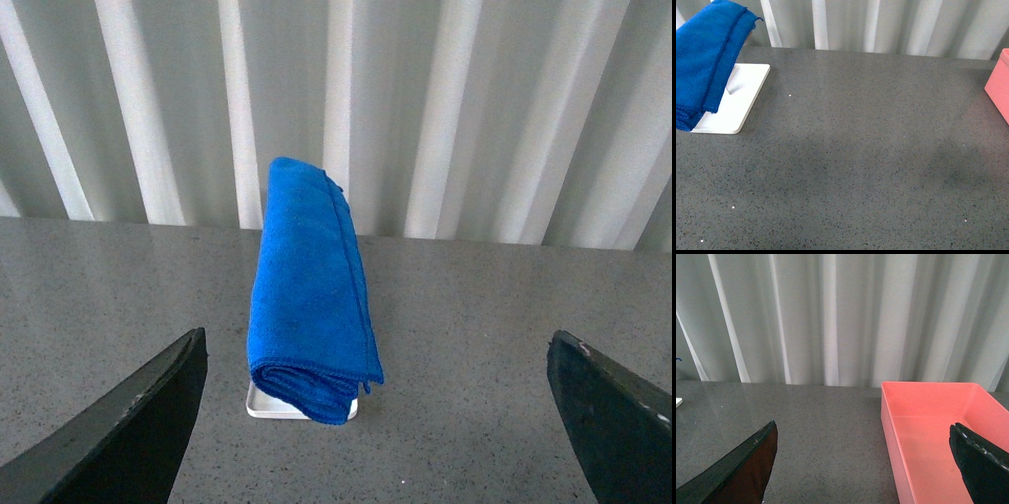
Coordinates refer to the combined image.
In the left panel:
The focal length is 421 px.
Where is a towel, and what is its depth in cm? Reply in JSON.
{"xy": [310, 289], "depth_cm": 33.6}
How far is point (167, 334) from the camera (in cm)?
48.1
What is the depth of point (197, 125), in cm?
64.7
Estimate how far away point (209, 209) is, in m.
0.732
